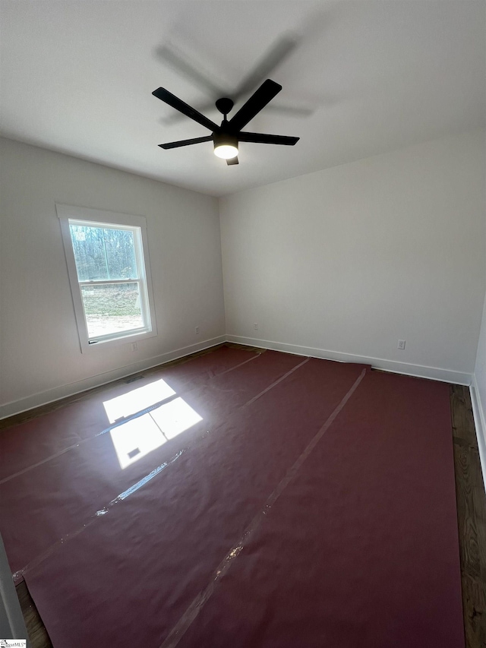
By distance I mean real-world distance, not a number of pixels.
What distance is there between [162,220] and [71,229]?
1299 mm

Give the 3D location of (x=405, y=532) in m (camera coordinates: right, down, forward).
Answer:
(0.91, 1.16, 1.50)

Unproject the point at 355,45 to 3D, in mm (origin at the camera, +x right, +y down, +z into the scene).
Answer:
(683, -1696, 1643)

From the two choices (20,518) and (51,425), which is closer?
(20,518)

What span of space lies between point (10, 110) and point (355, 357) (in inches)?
175

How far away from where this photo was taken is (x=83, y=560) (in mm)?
1407

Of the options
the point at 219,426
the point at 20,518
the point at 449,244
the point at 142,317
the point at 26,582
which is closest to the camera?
the point at 26,582

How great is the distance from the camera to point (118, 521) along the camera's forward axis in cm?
162

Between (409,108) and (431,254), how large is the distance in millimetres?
1534

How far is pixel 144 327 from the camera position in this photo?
161 inches

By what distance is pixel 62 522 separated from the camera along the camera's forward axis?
1624mm

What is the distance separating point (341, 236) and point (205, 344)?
288cm

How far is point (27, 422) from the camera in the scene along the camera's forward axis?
2693 millimetres

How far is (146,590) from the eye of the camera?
1.27 meters

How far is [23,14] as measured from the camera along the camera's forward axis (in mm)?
1378

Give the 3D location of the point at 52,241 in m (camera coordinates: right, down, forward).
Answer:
(-2.11, -0.92, 2.98)

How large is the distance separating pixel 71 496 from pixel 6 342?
72.8 inches

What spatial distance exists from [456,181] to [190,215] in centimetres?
354

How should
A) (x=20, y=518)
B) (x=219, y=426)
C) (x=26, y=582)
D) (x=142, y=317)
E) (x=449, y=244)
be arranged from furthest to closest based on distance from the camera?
(x=142, y=317), (x=449, y=244), (x=219, y=426), (x=20, y=518), (x=26, y=582)

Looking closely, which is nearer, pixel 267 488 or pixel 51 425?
pixel 267 488

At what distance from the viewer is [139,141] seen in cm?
272

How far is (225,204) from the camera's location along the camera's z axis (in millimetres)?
4836

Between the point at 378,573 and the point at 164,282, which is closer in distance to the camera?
the point at 378,573
